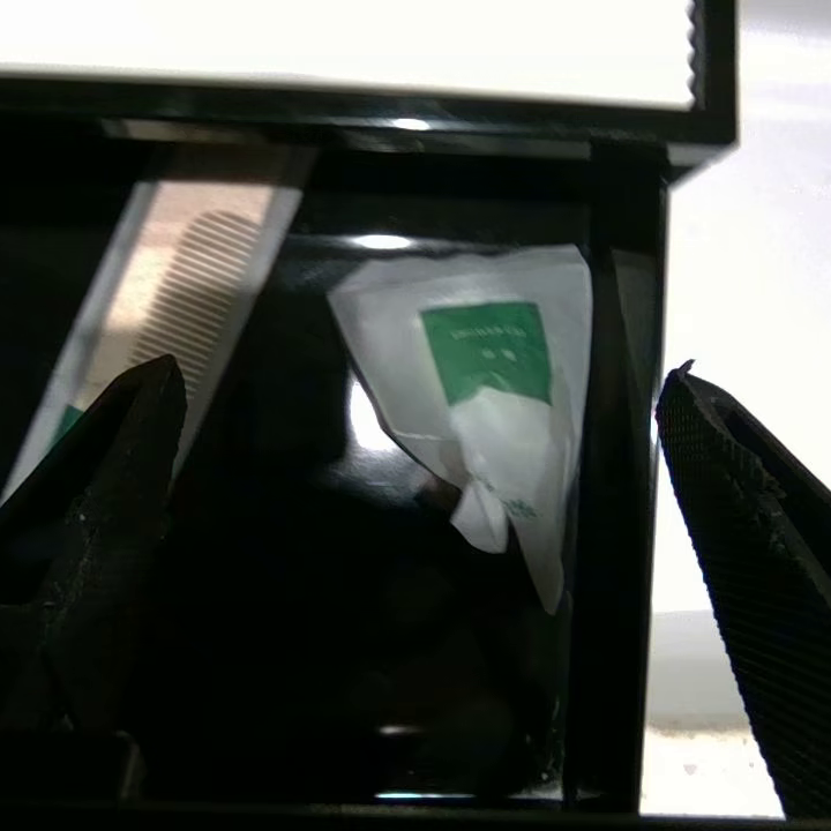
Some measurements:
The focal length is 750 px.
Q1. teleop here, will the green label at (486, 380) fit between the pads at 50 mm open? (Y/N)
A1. Y.

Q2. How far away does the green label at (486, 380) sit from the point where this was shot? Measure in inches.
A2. ~7.1 in.

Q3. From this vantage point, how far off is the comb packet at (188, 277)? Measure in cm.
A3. ~19.2 cm.

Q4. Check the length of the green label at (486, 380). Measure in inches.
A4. ~1.1 in.

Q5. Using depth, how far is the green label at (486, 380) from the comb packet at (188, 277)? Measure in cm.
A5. ~8.1 cm.

